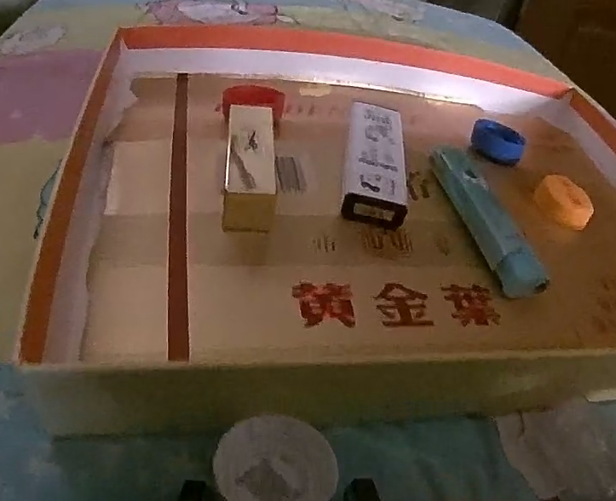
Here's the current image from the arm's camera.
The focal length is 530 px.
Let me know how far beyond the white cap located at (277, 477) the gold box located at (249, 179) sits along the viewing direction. 0.067 m
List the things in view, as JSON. ["open box with orange edges", "gold box", "white and black box", "teal tube-like object", "red cap", "blue cap", "orange cap", "whitish round object", "patterned cloth"]
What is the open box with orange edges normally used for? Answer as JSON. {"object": "open box with orange edges", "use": "holding things"}
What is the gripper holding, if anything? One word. Nothing
